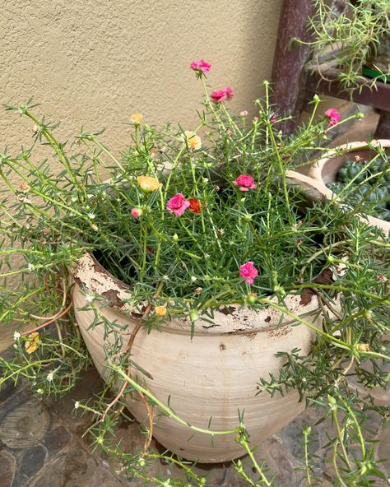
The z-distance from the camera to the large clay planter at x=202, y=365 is 1.062 meters.
